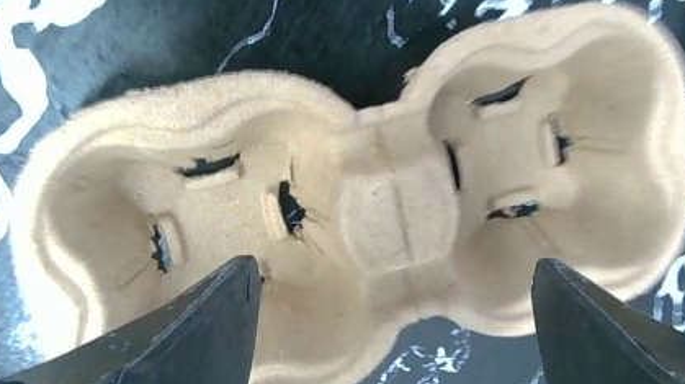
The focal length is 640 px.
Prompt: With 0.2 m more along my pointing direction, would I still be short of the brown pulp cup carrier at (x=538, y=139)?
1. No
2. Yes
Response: 1.

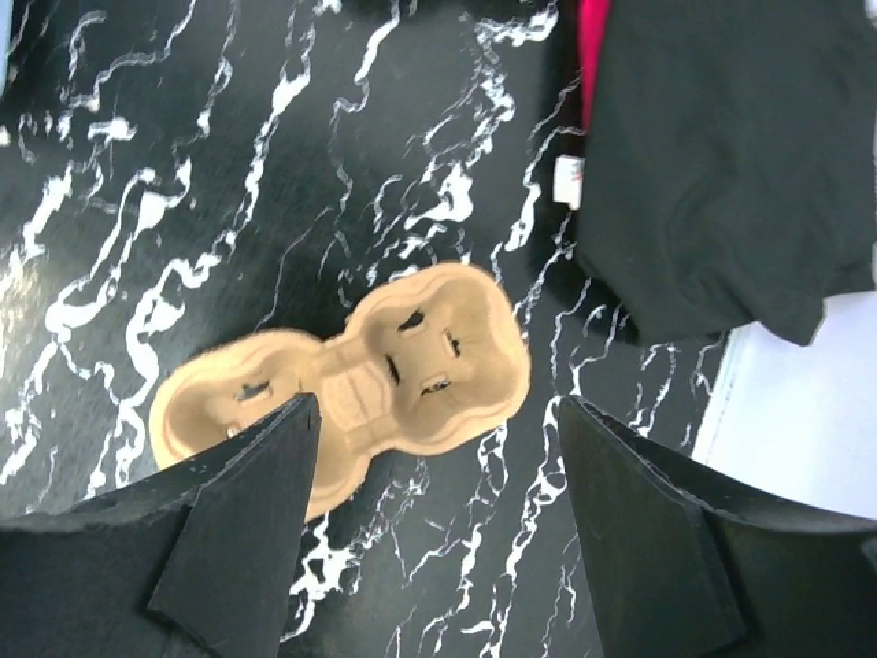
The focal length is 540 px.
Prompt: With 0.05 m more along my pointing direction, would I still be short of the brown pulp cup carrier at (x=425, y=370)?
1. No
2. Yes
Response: 2.

